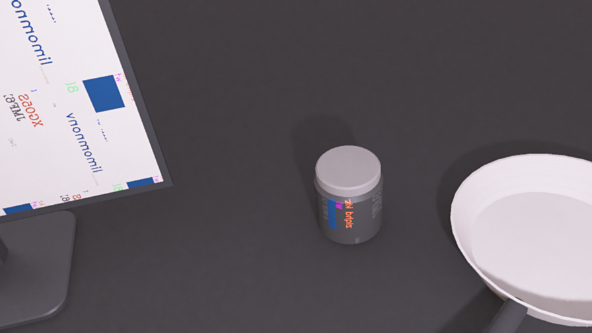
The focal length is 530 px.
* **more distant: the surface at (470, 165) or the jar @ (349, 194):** surface at (470, 165)
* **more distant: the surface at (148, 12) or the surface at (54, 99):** surface at (148, 12)
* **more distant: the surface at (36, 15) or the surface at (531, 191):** surface at (531, 191)
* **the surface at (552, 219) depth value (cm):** 63.8
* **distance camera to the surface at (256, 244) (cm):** 65.8
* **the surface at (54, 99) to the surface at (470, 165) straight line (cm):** 52.4
